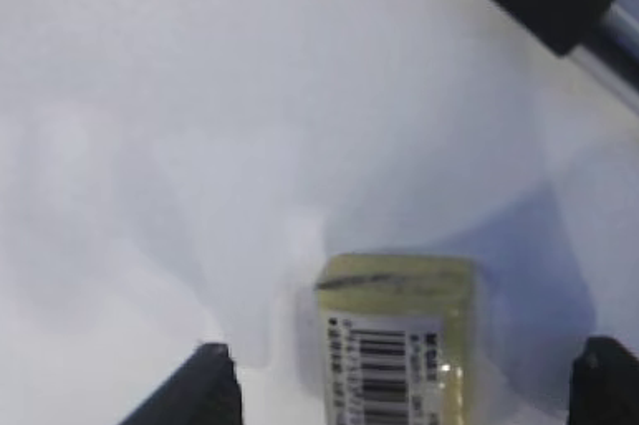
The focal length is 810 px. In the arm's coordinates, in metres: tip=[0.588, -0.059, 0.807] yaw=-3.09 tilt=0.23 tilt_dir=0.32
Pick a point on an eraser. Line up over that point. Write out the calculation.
Eraser: at (393, 364)
Where the gripper would land: (400, 363)
Offset right in the picture ~ -0.001 m
Offset up in the picture ~ 0.001 m
Picture right, in the arm's axes = (cos(yaw), sin(yaw)) = (cos(-3.09), sin(-3.09)) = (-0.999, -0.052)
Picture up, in the arm's axes = (-sin(yaw), cos(yaw)) = (0.052, -0.999)
Move = offset right * picture right + offset up * picture up = -0.001 * (-0.999, -0.052) + 0.001 * (0.052, -0.999) = (0.001, -0.001) m
New position = tip + move = (0.588, -0.059) + (0.001, -0.001) = (0.589, -0.060) m
Distance to move = sqrt(0.001**2 + (-0.001)**2) = 0.001 m
Lined up already (within 0.02 m)? 0.001 < 0.02, so yes
